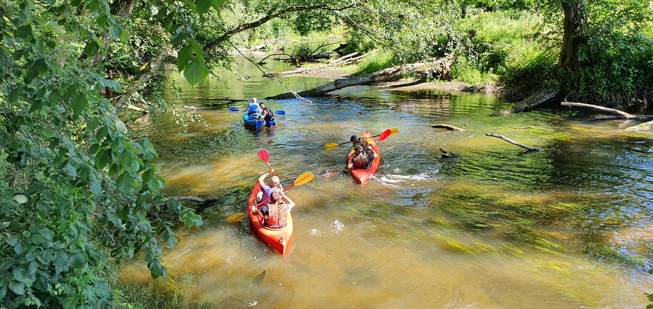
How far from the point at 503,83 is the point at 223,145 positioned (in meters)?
13.3

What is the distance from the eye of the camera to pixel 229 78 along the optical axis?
25844 mm

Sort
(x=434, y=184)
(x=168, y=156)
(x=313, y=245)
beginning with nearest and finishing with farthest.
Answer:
(x=313, y=245)
(x=434, y=184)
(x=168, y=156)

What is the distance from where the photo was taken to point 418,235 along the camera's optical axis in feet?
20.4

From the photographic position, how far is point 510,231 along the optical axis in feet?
20.4

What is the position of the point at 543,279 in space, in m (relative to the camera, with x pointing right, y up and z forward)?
(2.72, -1.57, 5.04)

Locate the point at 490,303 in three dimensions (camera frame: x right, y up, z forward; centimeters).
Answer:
(189, -172, 463)

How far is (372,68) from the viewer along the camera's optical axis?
22.9m

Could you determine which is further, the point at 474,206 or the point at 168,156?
the point at 168,156

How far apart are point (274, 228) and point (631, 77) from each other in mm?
13788

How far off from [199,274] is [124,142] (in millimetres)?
4084

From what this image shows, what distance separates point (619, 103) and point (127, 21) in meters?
15.3

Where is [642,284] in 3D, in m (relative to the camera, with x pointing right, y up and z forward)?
(3.79, -1.56, 4.83)

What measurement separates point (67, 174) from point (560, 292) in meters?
5.18

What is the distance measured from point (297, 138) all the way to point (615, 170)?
798cm

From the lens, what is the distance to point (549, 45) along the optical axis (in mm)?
17031

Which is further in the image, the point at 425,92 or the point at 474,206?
the point at 425,92

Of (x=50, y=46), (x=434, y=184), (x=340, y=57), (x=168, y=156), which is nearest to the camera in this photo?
(x=50, y=46)

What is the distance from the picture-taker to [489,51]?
1922 cm

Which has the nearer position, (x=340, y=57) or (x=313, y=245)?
(x=313, y=245)

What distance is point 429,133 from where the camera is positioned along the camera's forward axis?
12.2m

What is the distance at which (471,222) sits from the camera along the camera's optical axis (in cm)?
654

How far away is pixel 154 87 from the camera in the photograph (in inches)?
281
